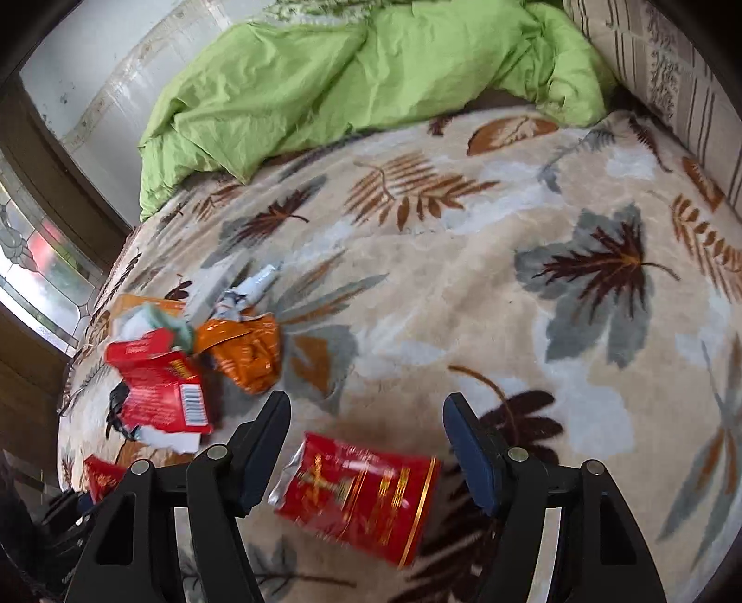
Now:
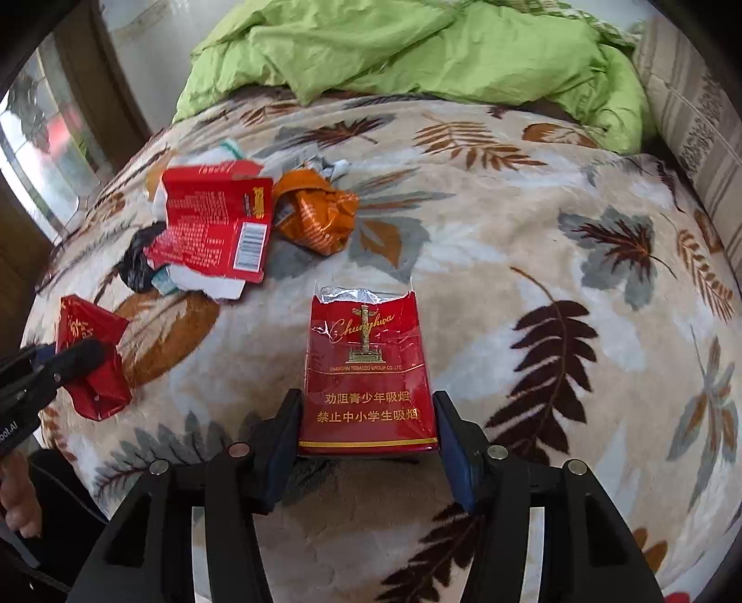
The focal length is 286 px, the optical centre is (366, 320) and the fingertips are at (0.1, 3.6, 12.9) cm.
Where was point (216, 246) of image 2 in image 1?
[169, 406]
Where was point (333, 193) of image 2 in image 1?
[248, 334]
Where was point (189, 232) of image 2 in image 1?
[146, 393]
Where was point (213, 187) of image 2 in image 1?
[143, 364]
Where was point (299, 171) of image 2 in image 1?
[209, 323]
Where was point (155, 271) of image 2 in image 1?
[132, 432]
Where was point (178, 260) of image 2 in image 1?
[146, 421]
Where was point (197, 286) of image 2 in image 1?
[166, 444]
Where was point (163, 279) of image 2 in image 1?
[140, 436]
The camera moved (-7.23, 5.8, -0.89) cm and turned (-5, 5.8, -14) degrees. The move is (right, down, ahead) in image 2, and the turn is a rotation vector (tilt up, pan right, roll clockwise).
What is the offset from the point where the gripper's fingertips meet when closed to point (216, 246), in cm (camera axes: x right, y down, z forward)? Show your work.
Same point in image 1: (169, 406)
Lens distortion: too large to triangulate
Estimated depth: about 16.2 cm
Right of the camera: about -9.6 cm
Down from the camera: about -4.7 cm
Offset = (right, down, depth) - fingertips = (-9.6, -4.7, 16.2) - (0.1, 3.6, 12.9) = (-9.7, -8.3, 3.3) cm
Between the fingers? no
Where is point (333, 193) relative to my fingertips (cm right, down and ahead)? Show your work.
Same point in image 1: (248, 334)
Lens distortion: small
Without the rotation = (248, 334) rotated by (5, -5.8, 14) degrees = (215, 275)
Disparity in x = 215 - 333 = -118 px
Pixels from centre = 215 - 366 = -151 px
Depth = (focal length * move right - pixels from centre * move ahead) / disparity = (286 * (-7.23) - (-151) * (-0.89)) / (-118) = (-2067.78 - 134.39) / (-118) = -2202.17 / (-118) = 18.7 cm
Right of the camera: about -2.3 cm
Down from the camera: about -8.9 cm
Offset = (right, down, depth) - fingertips = (-2.3, -8.9, 18.7) - (0.1, 3.6, 12.9) = (-2.4, -12.5, 5.8) cm
Between the fingers? no
